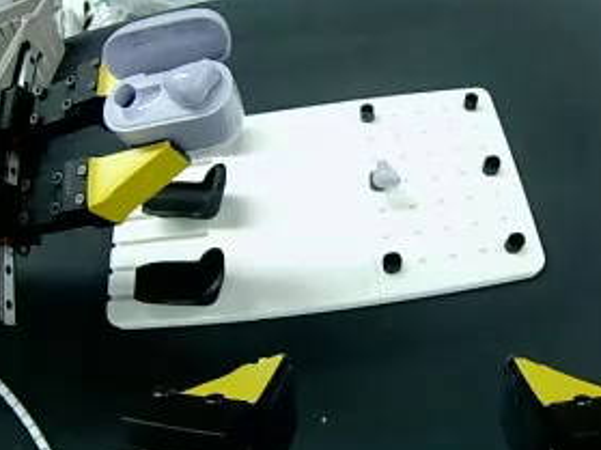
Depth of the spot at pixel column 408, row 225 from the viewer?
A: 595 millimetres B: 289 millimetres
Answer: B
What's the range from the camera to the spot at pixel column 498, row 117?
A: 325 millimetres B: 213 millimetres
Answer: A
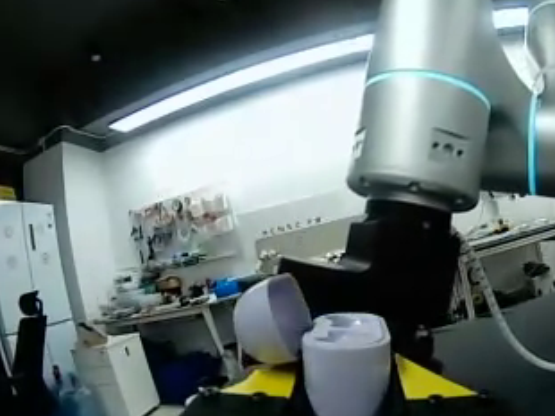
Depth of the spot at pixel column 364, row 6 from the viewer?
A: 1741 millimetres B: 2924 millimetres
Answer: B
What's the range from the camera to the spot at pixel column 244, row 269?
A: 3324 millimetres B: 5237 millimetres
Answer: A
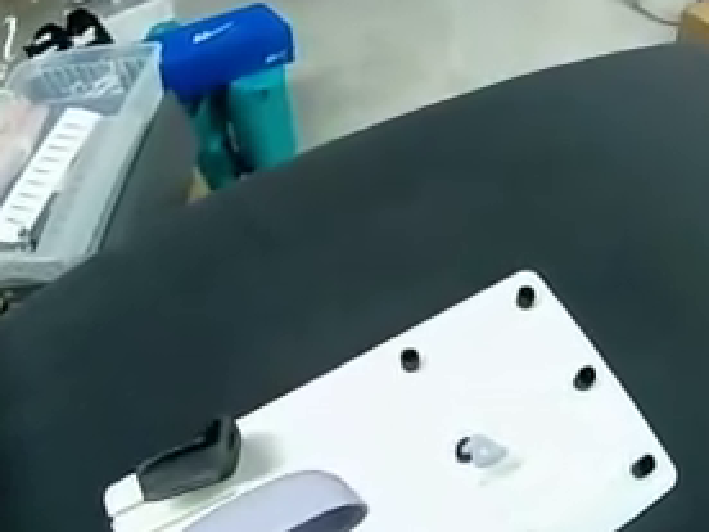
Depth of the spot at pixel column 50, row 250 from the viewer?
A: 840 millimetres B: 550 millimetres
Answer: B
What's the range from the camera to the spot at pixel column 366, row 26?
A: 1936 millimetres B: 885 millimetres
Answer: A
